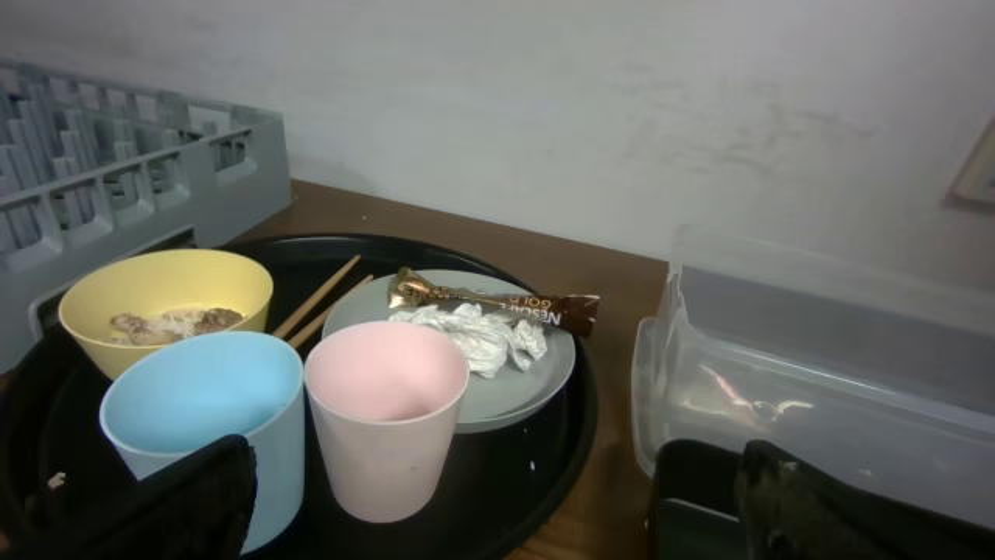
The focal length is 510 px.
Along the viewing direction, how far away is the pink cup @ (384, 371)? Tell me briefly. That's 0.270 m.
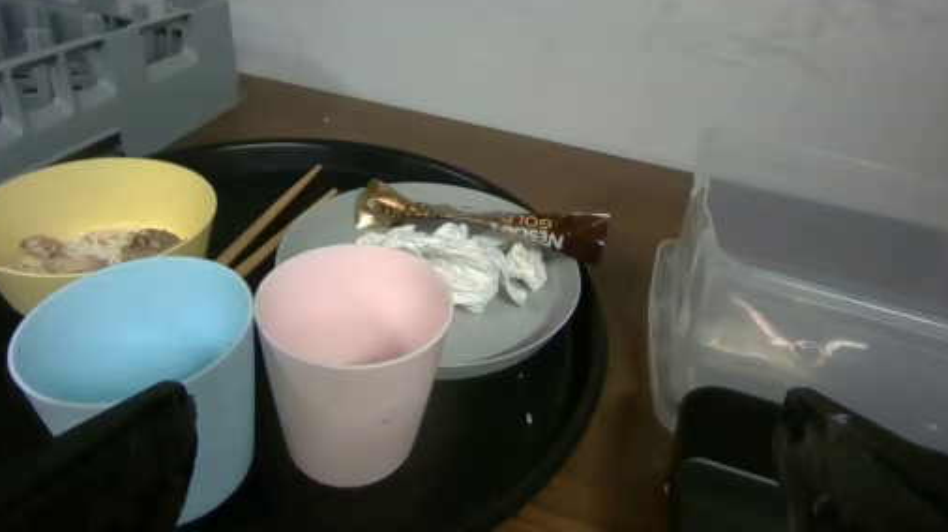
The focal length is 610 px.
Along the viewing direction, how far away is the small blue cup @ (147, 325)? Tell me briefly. That's 0.242 m.
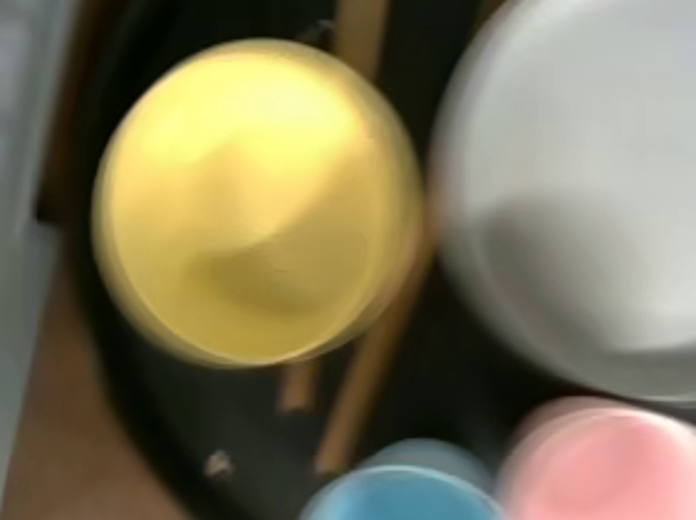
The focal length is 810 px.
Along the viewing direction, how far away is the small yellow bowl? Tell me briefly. That's 0.355 m.
